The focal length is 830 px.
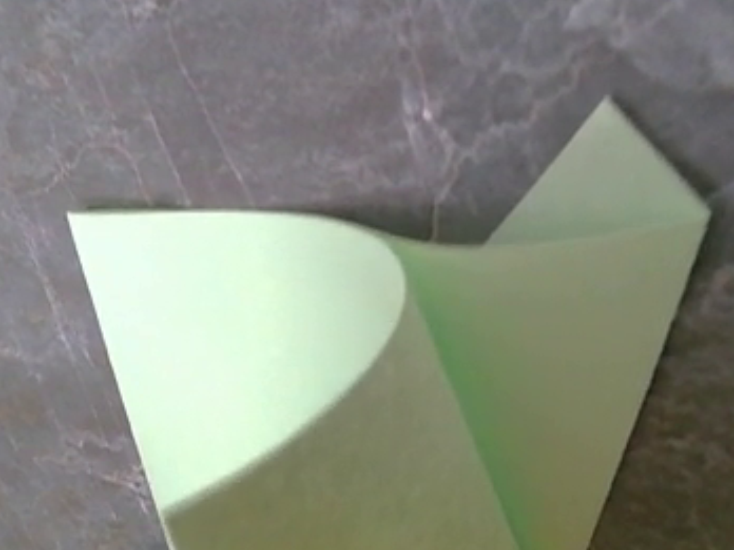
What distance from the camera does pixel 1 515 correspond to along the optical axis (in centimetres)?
17.9

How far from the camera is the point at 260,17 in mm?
76

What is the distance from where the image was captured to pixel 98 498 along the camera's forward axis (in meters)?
0.141

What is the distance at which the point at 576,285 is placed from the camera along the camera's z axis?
6.3 cm

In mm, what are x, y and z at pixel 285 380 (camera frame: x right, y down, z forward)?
(-9, 11, 90)

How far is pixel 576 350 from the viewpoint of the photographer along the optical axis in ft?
0.213

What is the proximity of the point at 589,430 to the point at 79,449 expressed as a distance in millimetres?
99

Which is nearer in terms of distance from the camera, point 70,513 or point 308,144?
point 308,144

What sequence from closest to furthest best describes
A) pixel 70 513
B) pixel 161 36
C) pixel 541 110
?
pixel 541 110
pixel 161 36
pixel 70 513

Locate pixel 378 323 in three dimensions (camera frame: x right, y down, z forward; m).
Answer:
(0.001, 0.005, 0.078)

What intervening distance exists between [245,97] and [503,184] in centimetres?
3.0

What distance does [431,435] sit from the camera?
0.077 m

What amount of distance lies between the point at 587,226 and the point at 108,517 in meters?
0.110

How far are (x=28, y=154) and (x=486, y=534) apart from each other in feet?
0.259

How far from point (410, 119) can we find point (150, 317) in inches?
1.99

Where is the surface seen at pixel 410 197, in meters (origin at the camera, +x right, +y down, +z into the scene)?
(0.004, -0.007, 0.072)

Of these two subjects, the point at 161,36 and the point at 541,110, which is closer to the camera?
the point at 541,110

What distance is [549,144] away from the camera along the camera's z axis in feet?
0.200

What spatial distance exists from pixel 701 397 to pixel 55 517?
0.437ft

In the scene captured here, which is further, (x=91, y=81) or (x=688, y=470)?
(x=91, y=81)

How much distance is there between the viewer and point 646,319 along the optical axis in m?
0.060

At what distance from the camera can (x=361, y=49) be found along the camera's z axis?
69mm

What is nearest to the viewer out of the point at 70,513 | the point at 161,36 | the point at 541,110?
the point at 541,110
